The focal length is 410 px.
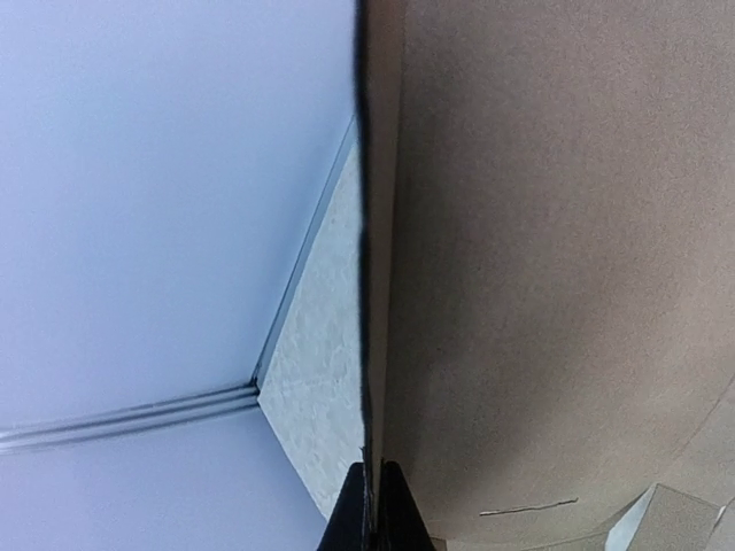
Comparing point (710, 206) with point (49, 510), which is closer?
point (710, 206)

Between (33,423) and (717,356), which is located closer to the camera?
(717,356)

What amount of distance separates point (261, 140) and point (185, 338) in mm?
288

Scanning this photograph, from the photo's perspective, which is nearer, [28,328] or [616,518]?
[616,518]

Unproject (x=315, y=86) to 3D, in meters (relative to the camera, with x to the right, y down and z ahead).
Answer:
(-0.055, -0.194, 0.383)

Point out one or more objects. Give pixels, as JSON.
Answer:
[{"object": "cardboard", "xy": [551, 288]}]

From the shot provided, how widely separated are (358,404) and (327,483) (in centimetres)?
15.5

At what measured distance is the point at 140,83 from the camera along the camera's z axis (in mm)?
282

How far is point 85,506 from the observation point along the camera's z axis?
39.3 centimetres

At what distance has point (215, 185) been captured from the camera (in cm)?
39.4

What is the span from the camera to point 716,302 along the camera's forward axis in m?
0.124

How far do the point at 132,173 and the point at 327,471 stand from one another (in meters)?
0.418

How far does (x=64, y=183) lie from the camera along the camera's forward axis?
293mm

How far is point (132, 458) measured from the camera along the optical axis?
0.488 metres

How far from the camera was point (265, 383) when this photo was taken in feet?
1.959

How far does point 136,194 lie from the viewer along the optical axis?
34.6 centimetres

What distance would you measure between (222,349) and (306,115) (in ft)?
1.171

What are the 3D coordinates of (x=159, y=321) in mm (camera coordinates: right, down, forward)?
(-265, 58, 465)
